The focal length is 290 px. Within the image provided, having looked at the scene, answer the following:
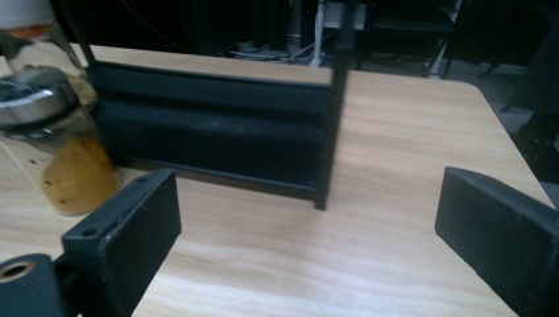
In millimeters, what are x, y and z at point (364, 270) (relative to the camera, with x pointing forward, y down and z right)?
(198, 77, 59)

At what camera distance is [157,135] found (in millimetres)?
295

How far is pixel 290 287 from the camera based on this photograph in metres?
0.187

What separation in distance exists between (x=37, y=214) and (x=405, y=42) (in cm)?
223.2

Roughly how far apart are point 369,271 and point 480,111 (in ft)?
1.023

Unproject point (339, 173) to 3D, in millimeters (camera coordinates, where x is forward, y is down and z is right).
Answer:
(277, 14, 58)

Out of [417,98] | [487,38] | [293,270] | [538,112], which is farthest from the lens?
[487,38]

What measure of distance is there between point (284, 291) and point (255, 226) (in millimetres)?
54

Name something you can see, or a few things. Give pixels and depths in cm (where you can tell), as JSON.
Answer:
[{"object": "rack", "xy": [218, 132], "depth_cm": 29.9}, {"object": "silver-lidded jar", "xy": [65, 152]}]

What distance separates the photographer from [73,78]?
0.963 feet

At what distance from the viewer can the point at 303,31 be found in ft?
7.024

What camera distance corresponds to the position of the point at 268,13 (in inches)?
83.73

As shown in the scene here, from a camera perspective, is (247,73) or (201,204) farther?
(247,73)

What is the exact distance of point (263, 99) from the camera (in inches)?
13.97

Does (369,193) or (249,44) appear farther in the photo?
(249,44)

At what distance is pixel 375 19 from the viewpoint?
4.737 feet

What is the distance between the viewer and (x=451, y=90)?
0.424 metres

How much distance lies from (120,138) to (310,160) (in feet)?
0.633
